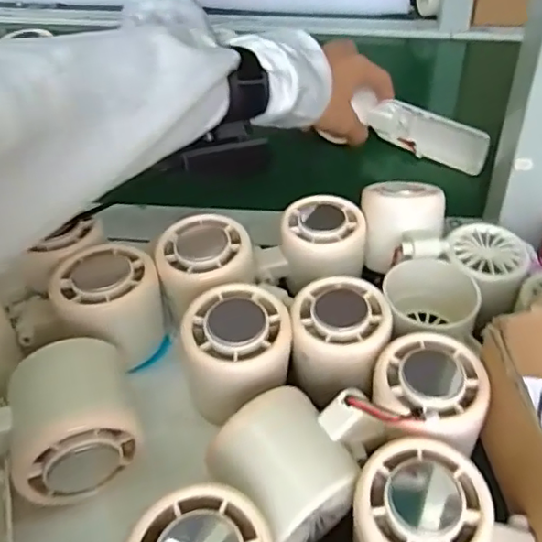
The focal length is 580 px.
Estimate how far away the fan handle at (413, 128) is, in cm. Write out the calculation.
Edges: (353, 107), (487, 157)
True span ≈ 13.2 cm
Span in pixels = √((487 - 353)² + (157 - 107)²) = 143 px
Depth = focal length × true span / span in pixels = 580 × 13.2 / 143 = 53.5 cm
